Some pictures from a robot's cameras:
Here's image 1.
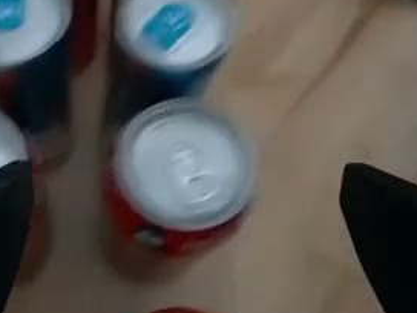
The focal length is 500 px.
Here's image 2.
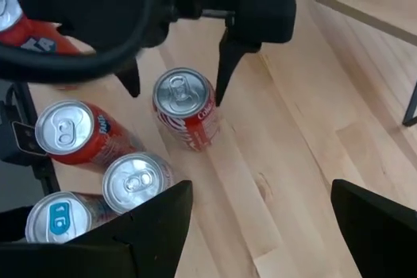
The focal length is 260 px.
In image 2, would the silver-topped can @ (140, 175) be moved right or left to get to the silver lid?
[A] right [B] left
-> B
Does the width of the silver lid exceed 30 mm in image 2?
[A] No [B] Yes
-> B
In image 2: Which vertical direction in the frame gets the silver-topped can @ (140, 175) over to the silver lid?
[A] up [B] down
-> A
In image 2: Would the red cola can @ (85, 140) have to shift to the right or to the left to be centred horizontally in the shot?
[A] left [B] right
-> B
